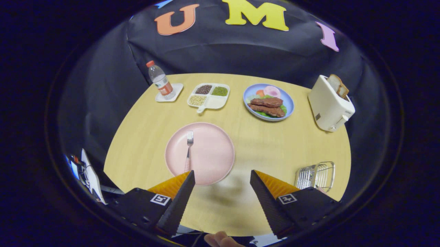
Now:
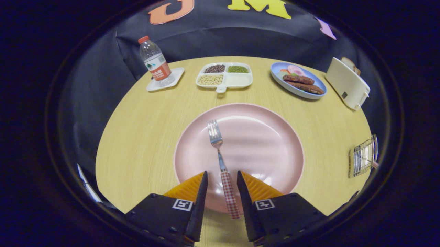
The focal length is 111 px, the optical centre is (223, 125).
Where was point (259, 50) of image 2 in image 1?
[251, 67]
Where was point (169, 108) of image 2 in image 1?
[168, 118]
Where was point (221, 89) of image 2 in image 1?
[200, 110]
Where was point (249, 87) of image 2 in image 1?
[221, 108]
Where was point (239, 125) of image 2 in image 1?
[203, 135]
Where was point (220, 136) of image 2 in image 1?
[192, 141]
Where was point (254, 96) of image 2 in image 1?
[222, 116]
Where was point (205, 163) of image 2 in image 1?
[180, 153]
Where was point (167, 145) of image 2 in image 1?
[164, 141]
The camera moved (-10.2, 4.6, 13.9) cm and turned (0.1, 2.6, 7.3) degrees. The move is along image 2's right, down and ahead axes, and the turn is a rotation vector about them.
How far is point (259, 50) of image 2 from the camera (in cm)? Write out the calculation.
In image 1: (251, 67)
Lens distortion: too large to triangulate
Depth ≈ 43.5 cm
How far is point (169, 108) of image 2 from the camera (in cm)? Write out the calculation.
In image 1: (168, 118)
Lens distortion: too large to triangulate
Depth ≈ 25.3 cm
